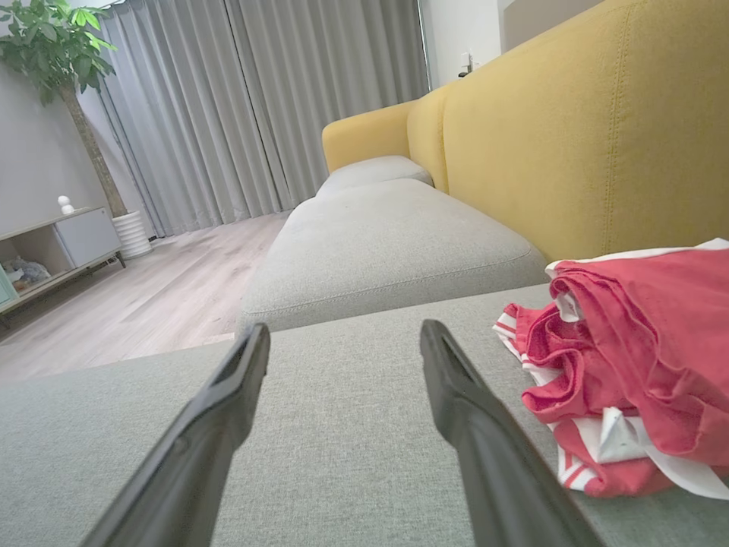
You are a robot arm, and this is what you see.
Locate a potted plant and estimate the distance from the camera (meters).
(59, 45), 2.48 m
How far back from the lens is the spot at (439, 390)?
approx. 0.09 m
